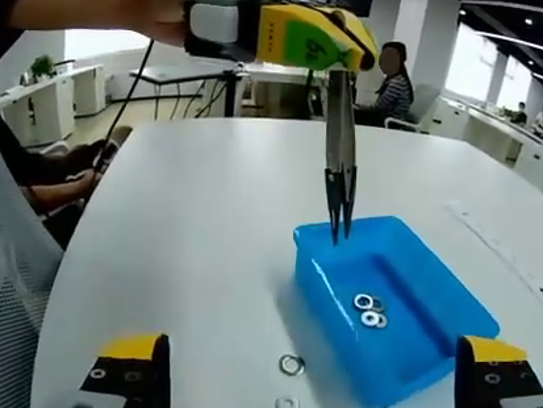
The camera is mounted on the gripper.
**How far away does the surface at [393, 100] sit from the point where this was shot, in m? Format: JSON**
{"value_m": 1.831}

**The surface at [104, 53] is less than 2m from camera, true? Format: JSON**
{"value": false}

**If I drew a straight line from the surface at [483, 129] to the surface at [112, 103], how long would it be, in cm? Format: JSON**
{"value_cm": 526.1}

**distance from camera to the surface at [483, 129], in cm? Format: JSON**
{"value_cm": 232.5}

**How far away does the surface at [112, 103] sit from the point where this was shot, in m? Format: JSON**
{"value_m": 3.851}

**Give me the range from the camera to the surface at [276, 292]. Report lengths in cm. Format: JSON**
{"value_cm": 24.4}

